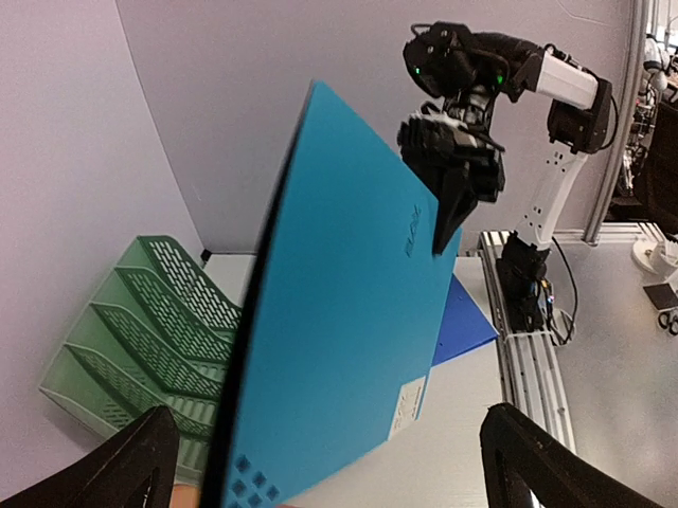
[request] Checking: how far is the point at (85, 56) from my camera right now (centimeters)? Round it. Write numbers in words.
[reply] Fifty-one centimetres.
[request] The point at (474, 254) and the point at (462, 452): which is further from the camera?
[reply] The point at (474, 254).
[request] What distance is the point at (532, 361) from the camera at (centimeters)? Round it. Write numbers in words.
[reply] Fifty-seven centimetres.
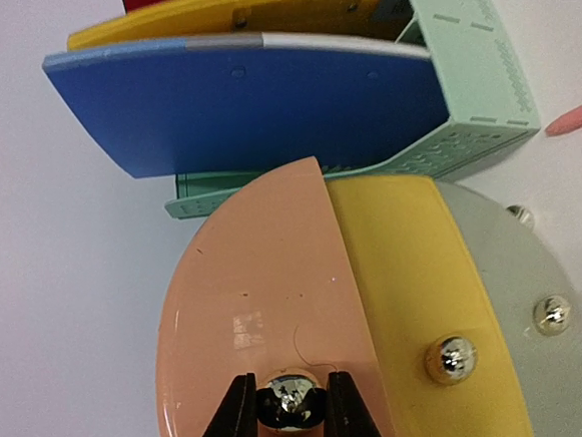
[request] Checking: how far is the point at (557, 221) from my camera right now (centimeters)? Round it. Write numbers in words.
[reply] Nineteen centimetres.
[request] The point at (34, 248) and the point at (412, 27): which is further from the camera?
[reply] The point at (34, 248).
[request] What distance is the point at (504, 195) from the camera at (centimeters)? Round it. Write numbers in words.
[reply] Twenty-five centimetres.
